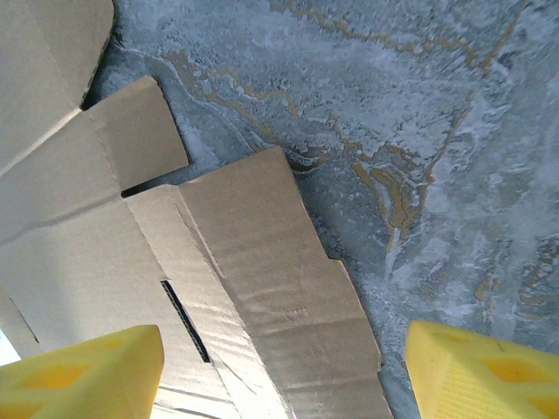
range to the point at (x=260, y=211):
15 cm
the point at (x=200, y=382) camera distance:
23 cm
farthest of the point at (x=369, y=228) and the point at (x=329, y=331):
the point at (x=329, y=331)
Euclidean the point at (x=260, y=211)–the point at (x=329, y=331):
6 cm
